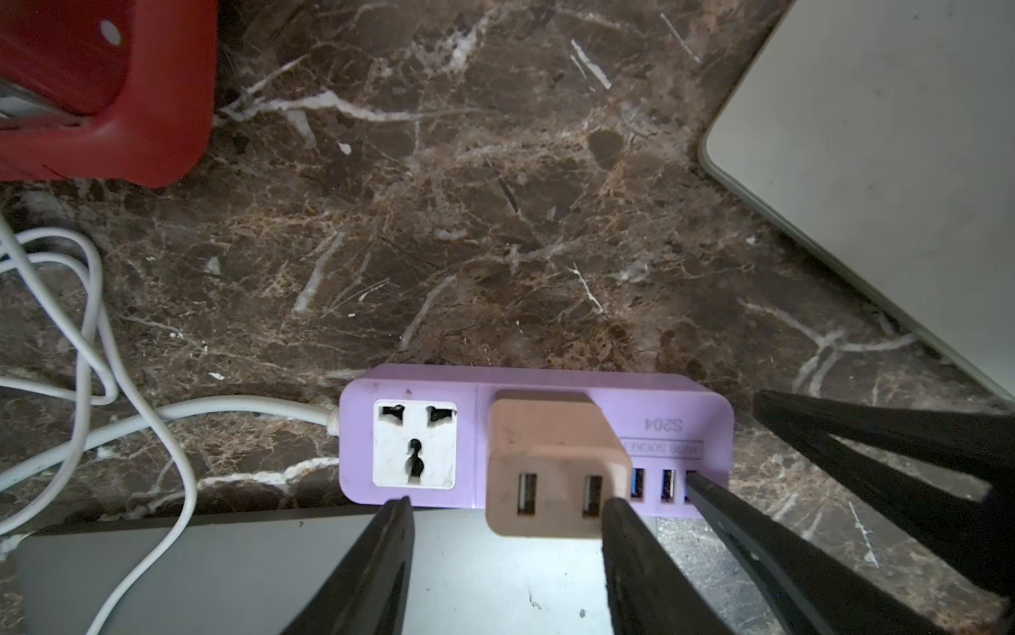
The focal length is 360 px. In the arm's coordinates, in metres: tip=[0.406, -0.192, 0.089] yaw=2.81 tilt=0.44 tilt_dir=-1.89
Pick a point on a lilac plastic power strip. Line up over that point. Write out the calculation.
Lilac plastic power strip: at (472, 385)
Spot straight below the gripper: (503, 514)
Offset right in the image ≈ -0.013 m
Offset up in the image ≈ 0.024 m
Image right, in the arm's axes = (cos(yaw), sin(yaw)) = (cos(2.81), sin(2.81)) = (-0.946, 0.326)
Image up, in the arm's axes = (-sin(yaw), cos(yaw)) = (-0.326, -0.946)
Move = offset right * image right + offset up * image up = -0.013 * (-0.946, 0.326) + 0.024 * (-0.326, -0.946) = (0.004, -0.027) m
Goal = tip + move = (0.406, -0.192) + (0.004, -0.027) = (0.410, -0.219) m
Length of the move = sqrt(0.004^2 + (-0.027)^2) = 0.027 m
Lined up already (within 0.02 m)? 0.027 >= 0.02, so no
